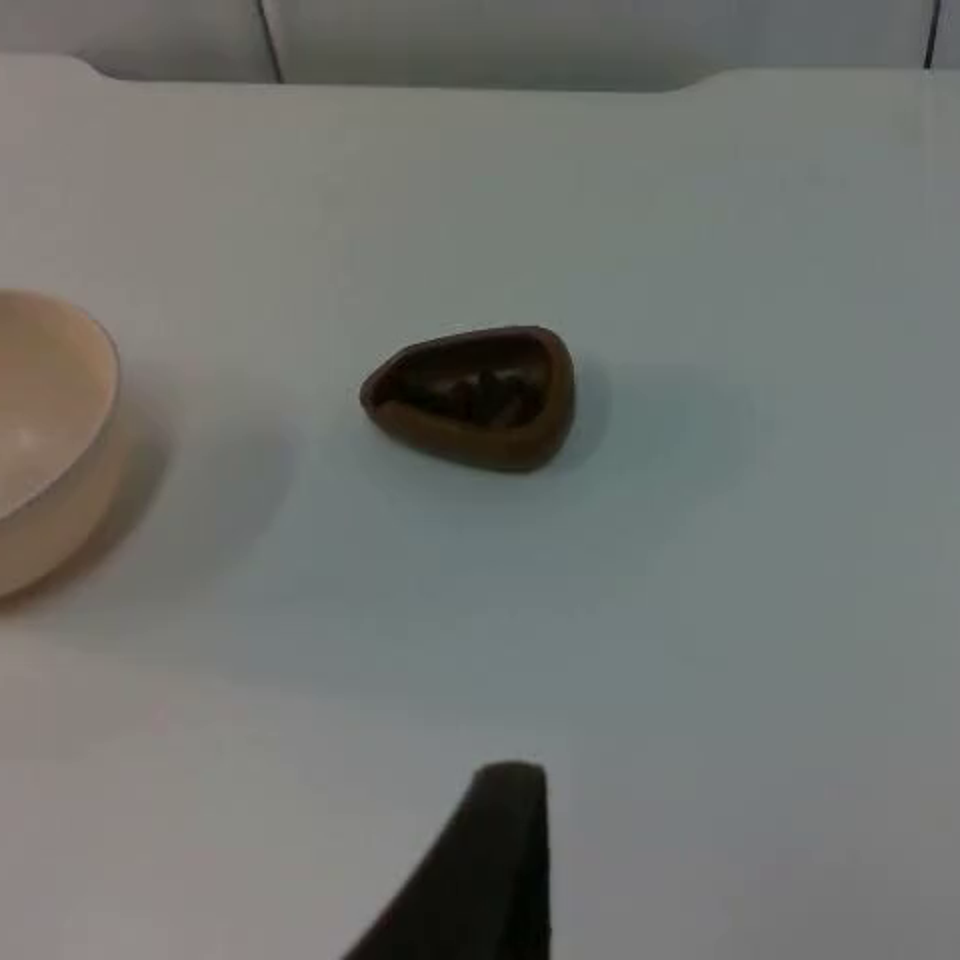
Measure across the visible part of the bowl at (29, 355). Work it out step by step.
Physical size ≈ 12.0 cm
Edge pixels: (40, 577), (41, 295)
Size in pixels = √((41 - 40)² + (577 - 295)²) = 282 px
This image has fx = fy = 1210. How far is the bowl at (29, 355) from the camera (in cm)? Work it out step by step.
Distance = focal length × physical size / size in pixels = 1210 × 12.0 / 282 = 51.5 cm
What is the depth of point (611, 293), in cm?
60.6
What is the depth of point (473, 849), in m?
0.097
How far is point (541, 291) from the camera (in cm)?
60.9
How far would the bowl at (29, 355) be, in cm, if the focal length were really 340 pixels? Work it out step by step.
Distance = focal length × physical size / size in pixels = 340 × 12.0 / 282 = 14.5 cm
